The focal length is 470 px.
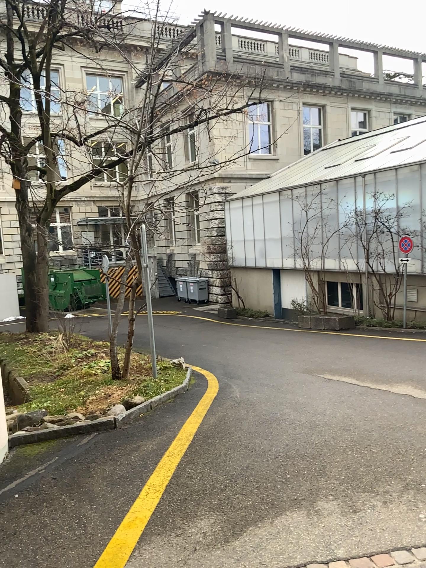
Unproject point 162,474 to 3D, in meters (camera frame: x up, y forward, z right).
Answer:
(-1.40, 3.35, -0.35)

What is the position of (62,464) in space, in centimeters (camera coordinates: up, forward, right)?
(-144, 364, -116)

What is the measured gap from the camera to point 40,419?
452 cm

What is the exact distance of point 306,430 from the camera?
4.23m

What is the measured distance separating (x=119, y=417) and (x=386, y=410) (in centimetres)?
265

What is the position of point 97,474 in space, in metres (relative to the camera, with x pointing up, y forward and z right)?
(-1.43, 3.42, -0.83)

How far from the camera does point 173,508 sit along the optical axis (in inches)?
114

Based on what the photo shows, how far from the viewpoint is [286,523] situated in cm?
268

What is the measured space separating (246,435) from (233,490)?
110 cm

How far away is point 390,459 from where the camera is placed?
3531 millimetres

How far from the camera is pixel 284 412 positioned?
15.7 feet

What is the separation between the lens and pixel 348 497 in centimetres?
296

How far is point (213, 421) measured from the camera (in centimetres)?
465

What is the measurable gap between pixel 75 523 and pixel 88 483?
0.51 m

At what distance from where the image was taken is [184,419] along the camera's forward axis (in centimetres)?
462
